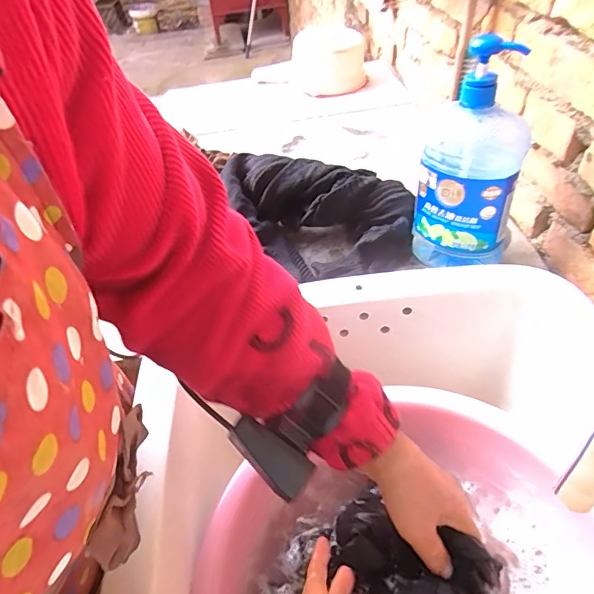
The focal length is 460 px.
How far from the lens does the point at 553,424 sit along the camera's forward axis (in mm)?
468

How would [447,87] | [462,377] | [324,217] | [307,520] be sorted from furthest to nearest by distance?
[447,87]
[324,217]
[462,377]
[307,520]

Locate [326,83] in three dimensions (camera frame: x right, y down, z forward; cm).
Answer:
(7.8, -56.9, 121.9)

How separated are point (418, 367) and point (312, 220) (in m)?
0.257

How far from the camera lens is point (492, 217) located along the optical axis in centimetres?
53.0

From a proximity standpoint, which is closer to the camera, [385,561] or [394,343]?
[385,561]

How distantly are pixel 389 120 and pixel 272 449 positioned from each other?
884 mm

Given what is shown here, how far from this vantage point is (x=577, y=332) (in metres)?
0.451

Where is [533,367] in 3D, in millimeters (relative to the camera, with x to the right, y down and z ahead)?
(246, 73, 475)

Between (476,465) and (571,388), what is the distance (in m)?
0.123

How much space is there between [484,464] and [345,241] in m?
0.360

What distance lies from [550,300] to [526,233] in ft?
0.720

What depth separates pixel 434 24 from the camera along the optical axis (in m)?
0.942

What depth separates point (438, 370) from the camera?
0.520 meters

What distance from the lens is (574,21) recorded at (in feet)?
1.623

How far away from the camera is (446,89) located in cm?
89.4

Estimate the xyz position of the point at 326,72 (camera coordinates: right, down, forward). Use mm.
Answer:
(77, -594, 1210)

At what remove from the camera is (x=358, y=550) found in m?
0.399

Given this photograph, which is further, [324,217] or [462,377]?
[324,217]

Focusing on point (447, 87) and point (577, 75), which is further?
point (447, 87)

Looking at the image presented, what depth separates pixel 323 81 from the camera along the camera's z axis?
1.216 meters

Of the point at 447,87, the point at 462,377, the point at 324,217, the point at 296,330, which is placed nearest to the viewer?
the point at 296,330

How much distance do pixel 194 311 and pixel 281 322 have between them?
0.062m
